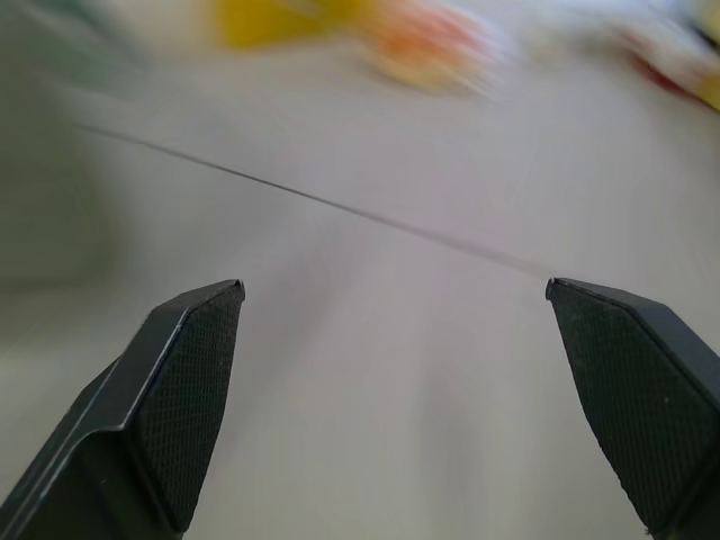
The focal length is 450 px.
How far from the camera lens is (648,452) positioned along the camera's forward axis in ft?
0.222

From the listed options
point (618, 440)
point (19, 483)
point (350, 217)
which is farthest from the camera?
point (350, 217)

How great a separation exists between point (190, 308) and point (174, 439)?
2.1cm

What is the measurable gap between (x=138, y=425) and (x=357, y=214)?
23.4 cm

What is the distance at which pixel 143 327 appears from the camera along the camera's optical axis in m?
0.072

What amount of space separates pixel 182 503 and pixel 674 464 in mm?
73

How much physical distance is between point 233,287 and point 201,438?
0.106 ft

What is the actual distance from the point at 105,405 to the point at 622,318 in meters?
0.081

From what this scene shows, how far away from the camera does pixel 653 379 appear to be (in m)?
0.067

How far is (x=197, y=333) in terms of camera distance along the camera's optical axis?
0.076 meters

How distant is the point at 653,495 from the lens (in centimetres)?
6.7

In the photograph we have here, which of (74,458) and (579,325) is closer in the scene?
(74,458)

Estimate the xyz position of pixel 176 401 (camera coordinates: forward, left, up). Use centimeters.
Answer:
(6.7, 2.7, -2.0)

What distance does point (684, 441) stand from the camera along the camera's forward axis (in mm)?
61

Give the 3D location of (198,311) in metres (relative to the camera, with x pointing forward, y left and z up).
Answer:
(0.077, 0.027, -0.007)

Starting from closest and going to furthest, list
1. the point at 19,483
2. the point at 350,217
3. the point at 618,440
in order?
1. the point at 19,483
2. the point at 618,440
3. the point at 350,217

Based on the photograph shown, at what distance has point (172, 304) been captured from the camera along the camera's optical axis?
80 millimetres

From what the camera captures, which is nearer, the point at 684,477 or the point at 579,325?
the point at 684,477

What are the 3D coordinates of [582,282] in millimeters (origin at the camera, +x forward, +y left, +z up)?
(93, -48, -3)

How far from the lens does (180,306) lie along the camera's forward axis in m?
0.076

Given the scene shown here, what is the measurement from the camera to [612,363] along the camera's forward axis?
77 mm

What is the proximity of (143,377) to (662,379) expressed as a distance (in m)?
0.075

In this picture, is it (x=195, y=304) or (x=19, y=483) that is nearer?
(x=19, y=483)
